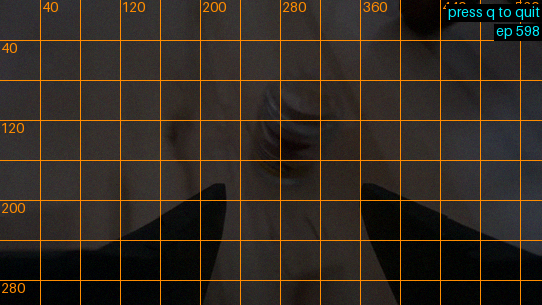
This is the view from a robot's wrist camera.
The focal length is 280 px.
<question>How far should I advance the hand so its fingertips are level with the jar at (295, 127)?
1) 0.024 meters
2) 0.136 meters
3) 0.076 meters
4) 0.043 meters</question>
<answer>1) 0.024 meters</answer>
